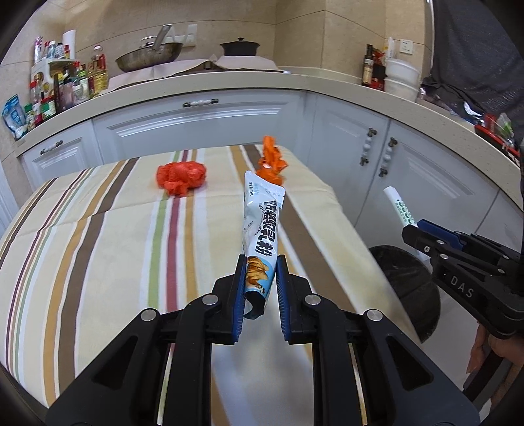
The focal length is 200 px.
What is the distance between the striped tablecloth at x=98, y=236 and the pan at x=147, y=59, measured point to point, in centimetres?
73.3 cm
